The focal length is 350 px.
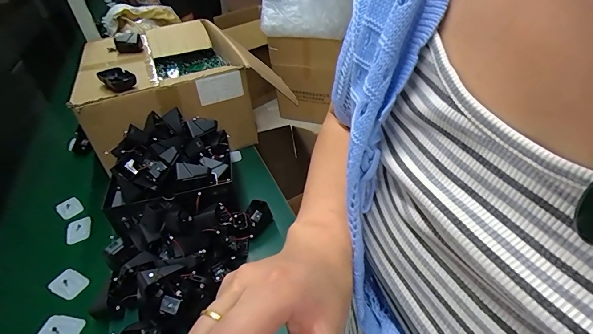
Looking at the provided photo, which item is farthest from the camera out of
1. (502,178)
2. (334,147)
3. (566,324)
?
(334,147)

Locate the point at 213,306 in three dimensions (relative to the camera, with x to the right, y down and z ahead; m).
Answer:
(-0.041, 0.068, 0.170)

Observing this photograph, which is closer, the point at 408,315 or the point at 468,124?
the point at 468,124

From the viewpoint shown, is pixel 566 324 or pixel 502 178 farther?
pixel 502 178

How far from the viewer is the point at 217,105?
2.613ft

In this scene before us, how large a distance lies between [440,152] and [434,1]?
3.08 inches

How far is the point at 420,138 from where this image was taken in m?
0.192

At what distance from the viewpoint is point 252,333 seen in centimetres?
15.5

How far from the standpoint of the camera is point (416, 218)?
187 mm

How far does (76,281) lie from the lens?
2.049 feet

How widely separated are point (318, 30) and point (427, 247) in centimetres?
202.6

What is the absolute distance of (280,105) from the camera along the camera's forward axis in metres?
2.685

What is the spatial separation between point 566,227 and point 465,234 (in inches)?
1.43

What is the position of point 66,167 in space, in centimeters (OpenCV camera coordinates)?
(-63.2, 0.1, 95.4)

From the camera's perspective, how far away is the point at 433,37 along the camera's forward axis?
0.593ft

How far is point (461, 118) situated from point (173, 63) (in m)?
1.009

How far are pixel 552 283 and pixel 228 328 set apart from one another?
0.133m

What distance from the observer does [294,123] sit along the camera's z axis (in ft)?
8.505

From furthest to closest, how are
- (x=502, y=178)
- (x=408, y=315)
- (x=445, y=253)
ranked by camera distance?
(x=408, y=315) > (x=445, y=253) > (x=502, y=178)

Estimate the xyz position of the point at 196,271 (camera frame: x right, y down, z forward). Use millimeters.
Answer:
(-155, 162, 535)

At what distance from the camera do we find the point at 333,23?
2.060 meters

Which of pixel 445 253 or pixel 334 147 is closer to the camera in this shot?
pixel 445 253

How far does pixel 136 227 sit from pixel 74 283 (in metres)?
0.137
